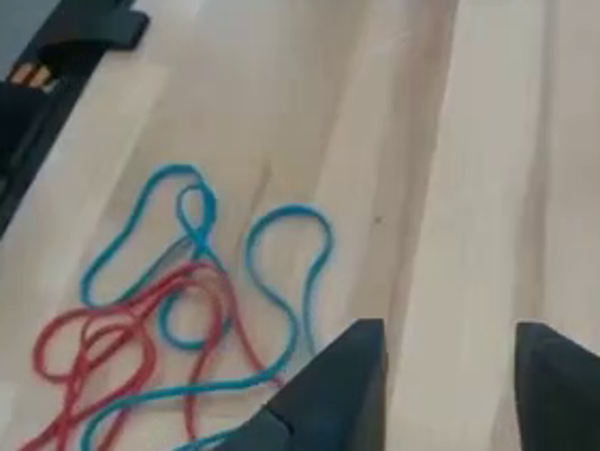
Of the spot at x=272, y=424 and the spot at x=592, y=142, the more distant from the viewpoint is the spot at x=592, y=142.
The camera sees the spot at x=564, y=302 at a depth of 23.2 centimeters.
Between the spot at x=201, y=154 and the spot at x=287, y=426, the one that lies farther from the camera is the spot at x=201, y=154.
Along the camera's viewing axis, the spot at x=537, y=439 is 8.8 centimeters out.
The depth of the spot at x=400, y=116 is 30.2 centimeters.
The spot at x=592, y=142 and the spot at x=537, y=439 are 20.8 centimeters apart.
